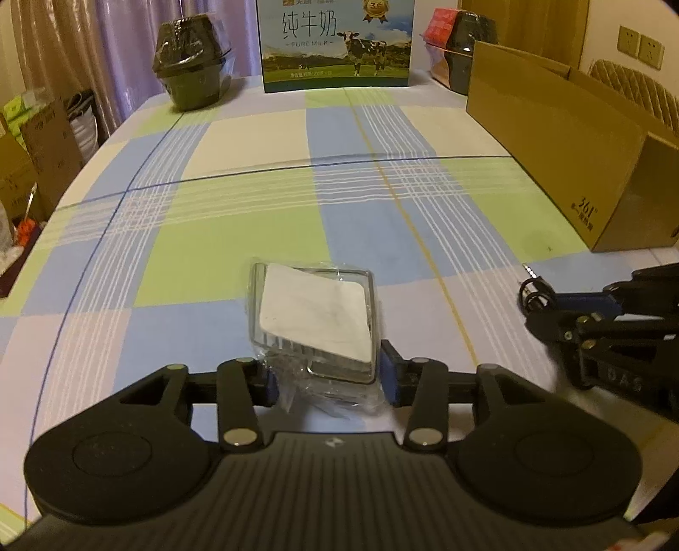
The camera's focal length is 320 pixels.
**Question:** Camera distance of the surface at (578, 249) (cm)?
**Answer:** approximately 22.6 centimeters

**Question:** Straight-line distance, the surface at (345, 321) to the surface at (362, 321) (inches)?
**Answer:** approximately 0.4 inches

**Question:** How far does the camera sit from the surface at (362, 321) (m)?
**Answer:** approximately 0.148 meters

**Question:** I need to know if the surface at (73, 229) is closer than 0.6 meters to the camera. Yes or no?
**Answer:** yes

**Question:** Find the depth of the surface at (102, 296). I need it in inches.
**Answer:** approximately 7.9 inches

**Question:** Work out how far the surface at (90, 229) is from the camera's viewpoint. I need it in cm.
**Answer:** approximately 25.8 centimeters

